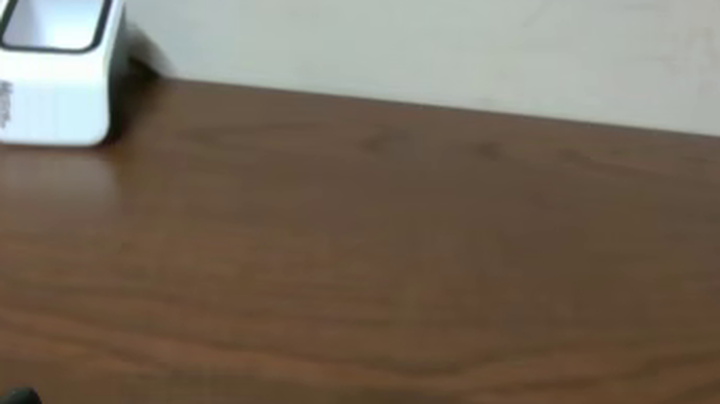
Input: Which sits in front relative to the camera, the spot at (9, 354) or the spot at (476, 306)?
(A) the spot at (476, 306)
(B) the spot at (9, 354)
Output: B
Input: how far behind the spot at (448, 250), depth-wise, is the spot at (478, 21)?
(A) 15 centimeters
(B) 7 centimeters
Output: A
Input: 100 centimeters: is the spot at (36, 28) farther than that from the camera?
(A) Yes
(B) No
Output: B
